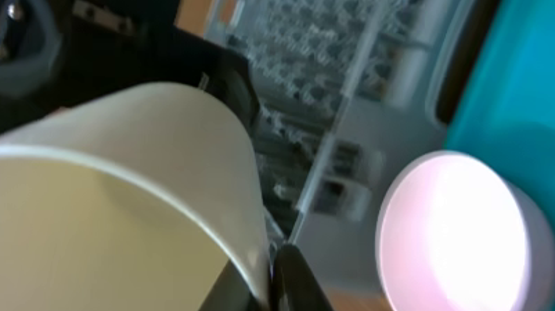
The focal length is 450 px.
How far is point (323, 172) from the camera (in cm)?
33.6
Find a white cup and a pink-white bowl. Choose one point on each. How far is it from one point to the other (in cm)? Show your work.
White cup: pixel (50, 243), depth ≈ 11.9 cm
Pink-white bowl: pixel (468, 255), depth ≈ 31.3 cm
Gap across the image ≈ 21.1 cm
Depth gap = 31.3 - 11.9 = 19.4 cm
Total distance = √(gap across the image² + depth gap²) = √(21.1² + 19.4²) = 28.7 cm
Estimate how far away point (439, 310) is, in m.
0.303
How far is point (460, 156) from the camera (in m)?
0.284
